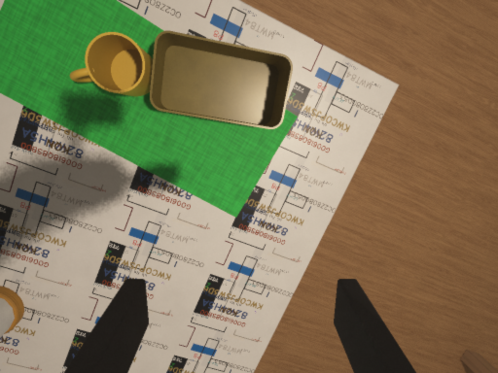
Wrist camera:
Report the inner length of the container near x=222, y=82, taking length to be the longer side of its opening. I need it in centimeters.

18

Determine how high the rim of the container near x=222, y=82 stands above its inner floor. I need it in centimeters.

8

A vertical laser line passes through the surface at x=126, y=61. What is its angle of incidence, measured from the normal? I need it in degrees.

0

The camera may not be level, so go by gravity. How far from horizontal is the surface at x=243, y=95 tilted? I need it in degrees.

0

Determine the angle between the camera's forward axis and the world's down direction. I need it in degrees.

15

